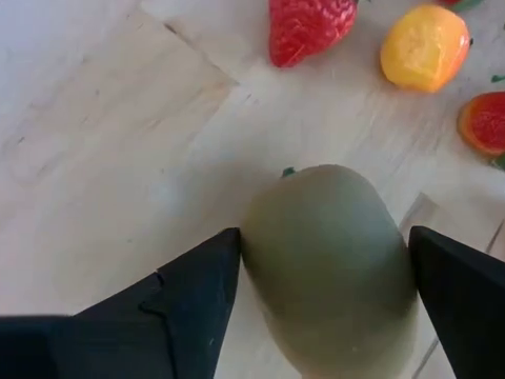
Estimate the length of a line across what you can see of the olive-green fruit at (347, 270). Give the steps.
Real span ~ 4.6 cm
Edges: (261, 304), (407, 248)
Apparent span = sqrt((407 - 261)**2 + (304 - 248)**2) = 156 px
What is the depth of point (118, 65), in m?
0.119
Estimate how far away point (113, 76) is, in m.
0.119
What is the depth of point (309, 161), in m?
0.136
